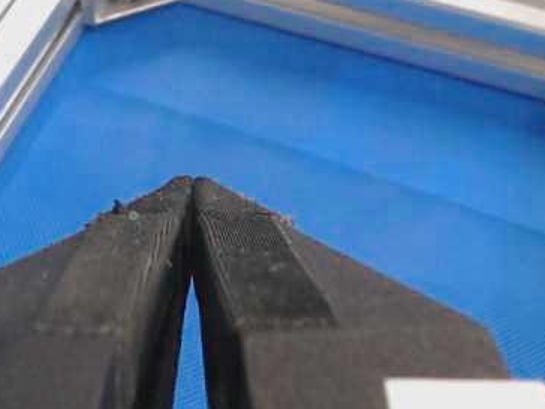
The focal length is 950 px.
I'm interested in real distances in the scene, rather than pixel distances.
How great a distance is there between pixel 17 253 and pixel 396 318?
193mm

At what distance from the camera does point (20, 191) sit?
0.888ft

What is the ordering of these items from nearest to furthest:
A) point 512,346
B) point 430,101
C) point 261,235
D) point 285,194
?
point 261,235 < point 512,346 < point 285,194 < point 430,101

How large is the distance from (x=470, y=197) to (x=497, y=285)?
0.105ft

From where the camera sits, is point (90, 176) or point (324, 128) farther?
point (324, 128)

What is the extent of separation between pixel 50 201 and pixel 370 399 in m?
0.213

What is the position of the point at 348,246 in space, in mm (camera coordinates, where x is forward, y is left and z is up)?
(276, -21, -12)

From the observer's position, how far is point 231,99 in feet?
1.008

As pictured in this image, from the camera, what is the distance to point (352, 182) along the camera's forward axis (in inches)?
11.51

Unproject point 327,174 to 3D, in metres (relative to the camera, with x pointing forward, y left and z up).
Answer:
(0.293, -0.017, 0.009)

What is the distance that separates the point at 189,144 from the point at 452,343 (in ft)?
0.727

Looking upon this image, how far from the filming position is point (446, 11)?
310 mm

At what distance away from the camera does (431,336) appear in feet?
0.254

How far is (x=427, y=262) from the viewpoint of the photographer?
0.277 meters

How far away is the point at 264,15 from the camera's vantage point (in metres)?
0.328

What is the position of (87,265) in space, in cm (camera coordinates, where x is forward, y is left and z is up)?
(9.6, 1.9, -0.6)

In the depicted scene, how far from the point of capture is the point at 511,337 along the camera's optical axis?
0.265 metres

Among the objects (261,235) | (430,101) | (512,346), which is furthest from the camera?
(430,101)

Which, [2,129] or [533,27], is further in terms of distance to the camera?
[533,27]

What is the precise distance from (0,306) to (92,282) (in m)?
0.010

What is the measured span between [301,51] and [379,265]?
3.55 inches

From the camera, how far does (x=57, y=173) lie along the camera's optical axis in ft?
0.910

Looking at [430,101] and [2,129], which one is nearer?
[2,129]
